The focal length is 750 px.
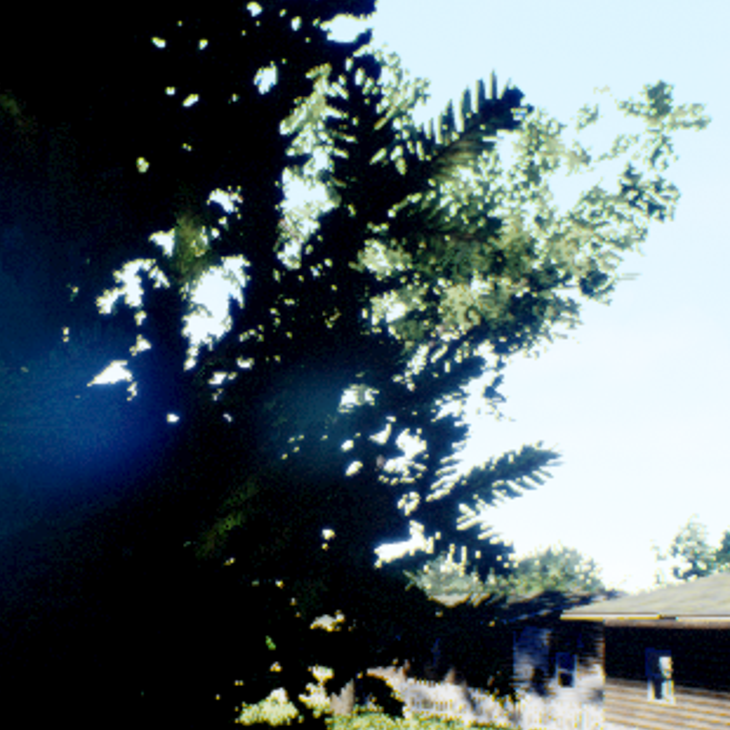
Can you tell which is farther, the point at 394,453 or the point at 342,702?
the point at 342,702

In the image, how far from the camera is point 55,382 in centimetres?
144

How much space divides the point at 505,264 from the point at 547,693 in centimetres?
2005

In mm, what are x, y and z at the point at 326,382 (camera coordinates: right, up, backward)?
(-76, -32, -1287)

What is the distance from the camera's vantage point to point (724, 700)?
2261cm

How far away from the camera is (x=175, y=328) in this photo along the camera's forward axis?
1489mm

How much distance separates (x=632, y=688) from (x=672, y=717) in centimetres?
178

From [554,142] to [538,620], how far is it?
69.8 feet

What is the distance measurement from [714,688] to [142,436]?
2528 cm

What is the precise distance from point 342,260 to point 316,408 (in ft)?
0.93

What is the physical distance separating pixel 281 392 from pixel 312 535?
16.0 inches

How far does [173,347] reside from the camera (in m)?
1.51

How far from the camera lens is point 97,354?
143 centimetres

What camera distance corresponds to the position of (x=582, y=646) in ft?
120

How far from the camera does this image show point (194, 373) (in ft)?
4.97

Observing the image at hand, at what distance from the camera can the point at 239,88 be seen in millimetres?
1310

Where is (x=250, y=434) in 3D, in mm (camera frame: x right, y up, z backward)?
(-220, -130, -1378)

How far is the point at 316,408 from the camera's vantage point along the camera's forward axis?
1.25 m

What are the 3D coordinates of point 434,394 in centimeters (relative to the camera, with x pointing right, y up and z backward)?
(13, -7, -164)
